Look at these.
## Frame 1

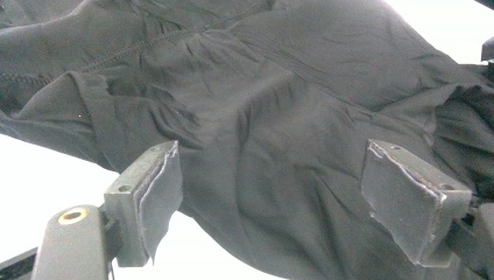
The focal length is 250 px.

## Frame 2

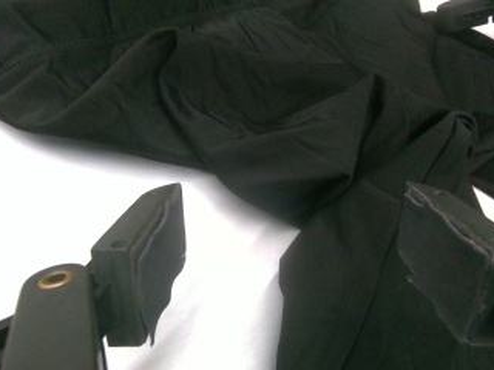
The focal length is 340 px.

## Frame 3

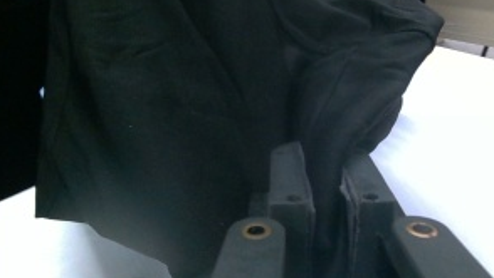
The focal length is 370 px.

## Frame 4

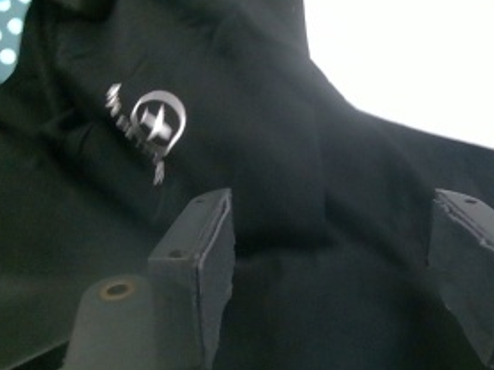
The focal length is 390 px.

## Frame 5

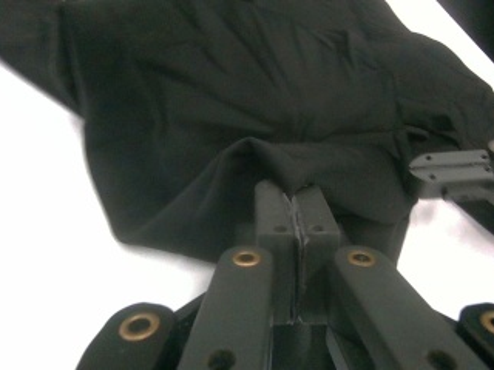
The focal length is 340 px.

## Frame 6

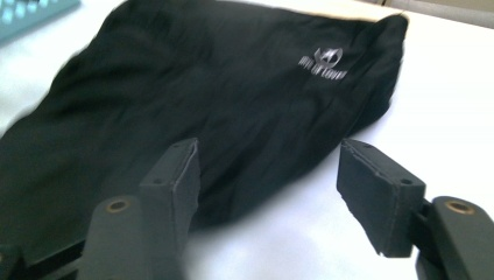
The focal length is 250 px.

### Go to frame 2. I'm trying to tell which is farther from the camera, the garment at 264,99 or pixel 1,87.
The garment at 264,99 is more distant.

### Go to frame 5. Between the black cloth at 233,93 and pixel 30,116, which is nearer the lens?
Closer: pixel 30,116

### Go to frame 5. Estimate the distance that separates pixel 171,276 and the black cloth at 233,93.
My estimate is 9.1 centimetres.

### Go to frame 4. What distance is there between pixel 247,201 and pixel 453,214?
Roughly 8.3 centimetres.

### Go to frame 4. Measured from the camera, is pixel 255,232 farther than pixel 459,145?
no

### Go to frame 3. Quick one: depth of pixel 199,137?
16.0 centimetres or so.

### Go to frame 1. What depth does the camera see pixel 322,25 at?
I'd estimate 24.9 centimetres.

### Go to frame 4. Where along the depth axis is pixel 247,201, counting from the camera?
Roughly 15.2 centimetres.

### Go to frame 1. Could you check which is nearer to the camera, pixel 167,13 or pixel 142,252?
Pixel 142,252 is closest.

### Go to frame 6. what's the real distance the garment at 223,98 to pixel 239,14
Straight line: 12.1 centimetres.

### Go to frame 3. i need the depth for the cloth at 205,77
Close to 16.4 centimetres.

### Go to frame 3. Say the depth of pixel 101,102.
Depth: 17.1 centimetres.

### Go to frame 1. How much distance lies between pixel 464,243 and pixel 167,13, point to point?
That's roughly 23.5 centimetres.

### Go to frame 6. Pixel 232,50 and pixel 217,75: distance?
About 3.7 centimetres, straight-line.

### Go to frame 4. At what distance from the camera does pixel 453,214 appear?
I'd say 8.4 centimetres.

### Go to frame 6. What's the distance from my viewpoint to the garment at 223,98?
20.8 centimetres.

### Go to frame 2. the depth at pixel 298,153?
I'd say 14.4 centimetres.

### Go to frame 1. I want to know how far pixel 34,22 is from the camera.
Roughly 17.9 centimetres from the viewpoint.

